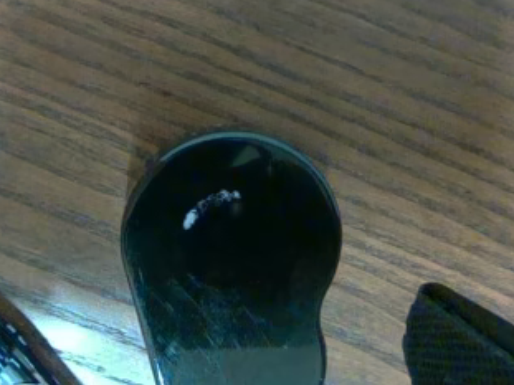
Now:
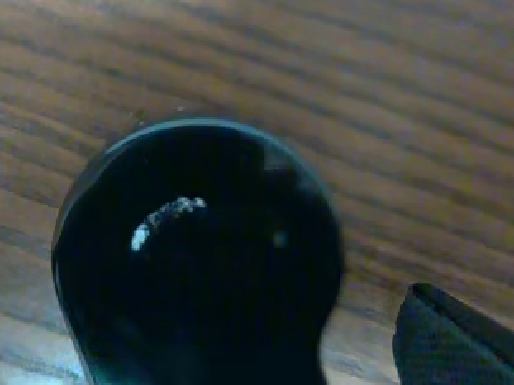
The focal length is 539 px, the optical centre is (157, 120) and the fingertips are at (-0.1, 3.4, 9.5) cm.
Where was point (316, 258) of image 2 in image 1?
[320, 244]
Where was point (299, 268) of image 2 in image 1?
[307, 251]
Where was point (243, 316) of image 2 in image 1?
[263, 284]
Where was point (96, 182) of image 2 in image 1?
[153, 179]
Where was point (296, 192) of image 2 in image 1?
[309, 191]
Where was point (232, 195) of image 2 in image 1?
[260, 191]
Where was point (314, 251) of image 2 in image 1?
[319, 239]
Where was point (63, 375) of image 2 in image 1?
[112, 332]
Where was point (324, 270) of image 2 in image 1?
[326, 254]
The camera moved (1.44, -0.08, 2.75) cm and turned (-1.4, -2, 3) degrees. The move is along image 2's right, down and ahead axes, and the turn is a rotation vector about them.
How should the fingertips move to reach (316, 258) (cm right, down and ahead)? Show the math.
Match in image 1: (320, 244)
Lens distortion: small
Corrected for the turn = (320, 244) rotated by (1.4, 2, -3) degrees = (346, 222)
Disparity in y = 222 − 258 = -36 px
Pixels from centre = 222 − 120 = 102 px
Depth = (focal length × move down − pixels from centre × move ahead) ÷ disparity = (539 × (-0.08) − 102 × 2.75) ÷ (-36) = (-43.12 − 280.5) ÷ (-36) = -323.62 ÷ (-36) = 9.0 cm
Right of the camera = (x − centre x) × depth ÷ focal length = (316 − 157) × 9.0 ÷ 539 = 2.7 cm
Down from the camera = (y − centre y) × depth ÷ focal length = (258 − 120) × 9.0 ÷ 539 = 2.3 cm
From the fingertips = (right, down, depth) − fingertips = (2.7, 2.3, 9.0) − (-0.1, 3.4, 9.5) = (2.8, -1.1, -0.5) cm
Would the fingertips close on that exact spot? maybe
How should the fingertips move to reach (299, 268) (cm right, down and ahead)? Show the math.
Match in image 1: (307, 251)
Lens distortion: small
Corrected for the turn = (307, 251) rotated by (1.4, 2, -3) degrees = (333, 230)
Disparity in y = 230 − 268 = -38 px
Pixels from centre = 230 − 120 = 110 px
Depth = (focal length × move down − pixels from centre × move ahead) ÷ disparity = (539 × (-0.08) − 110 × 2.75) ÷ (-38) = (-43.12 − 302.5) ÷ (-38) = -345.62 ÷ (-38) = 9.1 cm
Right of the camera = (x − centre x) × depth ÷ focal length = (299 − 157) × 9.1 ÷ 539 = 2.4 cm
Down from the camera = (y − centre y) × depth ÷ focal length = (268 − 120) × 9.1 ÷ 539 = 2.5 cm
From the fingertips = (right, down, depth) − fingertips = (2.4, 2.5, 9.1) − (-0.1, 3.4, 9.5) = (2.5, -0.9, -0.4) cm
Would the fingertips close on that exact spot? maybe
